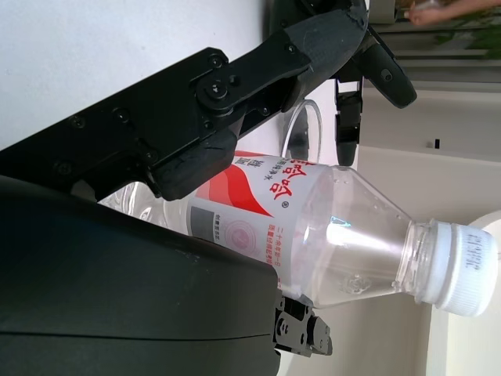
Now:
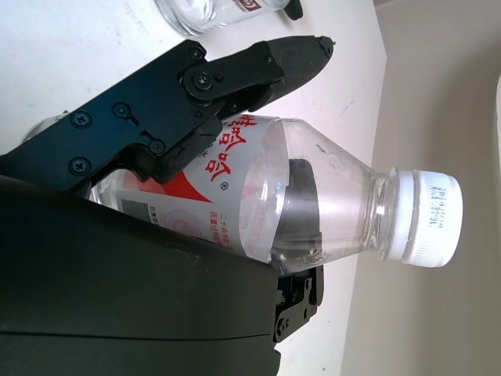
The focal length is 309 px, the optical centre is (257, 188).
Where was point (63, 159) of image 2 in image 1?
on the gripper
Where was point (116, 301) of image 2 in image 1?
on the gripper
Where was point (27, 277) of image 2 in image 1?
on the gripper
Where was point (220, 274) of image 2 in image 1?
on the gripper
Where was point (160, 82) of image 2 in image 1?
moved
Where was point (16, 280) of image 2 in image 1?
on the gripper
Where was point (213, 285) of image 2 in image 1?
on the gripper
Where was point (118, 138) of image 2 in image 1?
on the gripper
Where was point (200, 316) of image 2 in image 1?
on the gripper
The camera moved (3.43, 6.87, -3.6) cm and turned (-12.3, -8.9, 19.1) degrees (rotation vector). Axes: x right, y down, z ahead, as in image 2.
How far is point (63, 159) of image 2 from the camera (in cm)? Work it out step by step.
Match in image 1: it moves with the camera, so can't triangulate
Estimated depth ≈ 6.6 cm
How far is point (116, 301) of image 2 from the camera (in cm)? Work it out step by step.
Match in image 1: it moves with the camera, so can't triangulate
Estimated depth ≈ 5.5 cm
